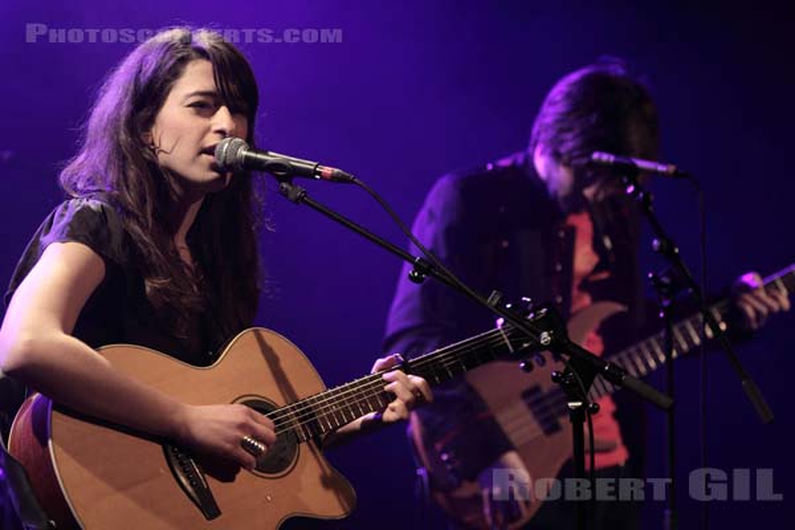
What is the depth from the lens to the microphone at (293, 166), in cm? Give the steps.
Edge pixels: (213, 155), (349, 173)
True size across the view ≈ 34.1 cm
Size in pixels = √((349 − 213)² + (173 − 155)²) = 137 px
Focal length ≈ 1990 px
Distance = focal length × true size ÷ size in pixels = 1990 × 34.1 ÷ 137 = 495.3 cm
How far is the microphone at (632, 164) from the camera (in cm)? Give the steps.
Edge pixels: (590, 156), (687, 174)
True size across the view ≈ 34.4 cm
Size in pixels = √((687 − 590)² + (174 − 156)²) = 99 px
Distance = focal length × true size ÷ size in pixels = 1990 × 34.4 ÷ 99 = 691.5 cm
